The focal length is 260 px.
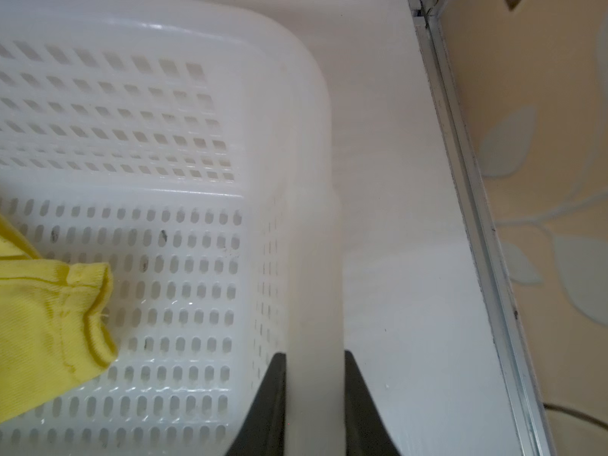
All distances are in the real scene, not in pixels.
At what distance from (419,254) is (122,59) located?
20.7 cm

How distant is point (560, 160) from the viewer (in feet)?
0.652

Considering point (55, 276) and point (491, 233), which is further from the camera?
point (491, 233)

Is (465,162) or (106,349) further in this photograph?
(465,162)

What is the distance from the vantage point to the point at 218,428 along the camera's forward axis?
16.2cm

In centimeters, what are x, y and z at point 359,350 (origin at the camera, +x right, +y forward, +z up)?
(3.9, 18.1, -8.0)

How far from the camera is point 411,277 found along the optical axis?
0.194 m

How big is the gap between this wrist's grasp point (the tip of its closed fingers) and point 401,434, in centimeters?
13.0

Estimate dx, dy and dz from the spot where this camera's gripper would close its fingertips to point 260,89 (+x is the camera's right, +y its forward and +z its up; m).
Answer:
(-0.020, 0.013, 0.105)

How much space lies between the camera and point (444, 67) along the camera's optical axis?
0.280m

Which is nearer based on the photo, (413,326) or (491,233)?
(413,326)

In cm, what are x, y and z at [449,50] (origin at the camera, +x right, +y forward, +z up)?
(16.5, 28.4, 18.7)

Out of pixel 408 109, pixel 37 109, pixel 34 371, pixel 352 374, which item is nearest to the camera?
pixel 352 374

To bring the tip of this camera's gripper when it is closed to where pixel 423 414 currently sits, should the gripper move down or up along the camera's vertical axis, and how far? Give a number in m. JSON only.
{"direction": "down", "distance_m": 0.071}

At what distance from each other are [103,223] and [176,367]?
0.333ft

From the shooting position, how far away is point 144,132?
140mm

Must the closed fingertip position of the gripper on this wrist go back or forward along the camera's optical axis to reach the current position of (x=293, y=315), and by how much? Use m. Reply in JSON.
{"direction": "back", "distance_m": 0.018}

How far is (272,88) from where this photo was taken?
103 millimetres

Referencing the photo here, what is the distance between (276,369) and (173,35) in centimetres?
12.0

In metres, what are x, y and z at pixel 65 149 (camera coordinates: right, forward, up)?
(-0.145, 0.156, 0.044)

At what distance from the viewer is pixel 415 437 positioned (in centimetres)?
17.5

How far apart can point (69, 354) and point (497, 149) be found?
0.369 meters

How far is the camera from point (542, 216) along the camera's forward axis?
0.218 m

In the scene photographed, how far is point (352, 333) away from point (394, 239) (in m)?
0.073

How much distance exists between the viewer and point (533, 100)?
0.694 feet

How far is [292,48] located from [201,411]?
0.193 meters

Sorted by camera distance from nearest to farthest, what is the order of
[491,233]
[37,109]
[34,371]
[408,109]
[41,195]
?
[37,109]
[34,371]
[41,195]
[408,109]
[491,233]
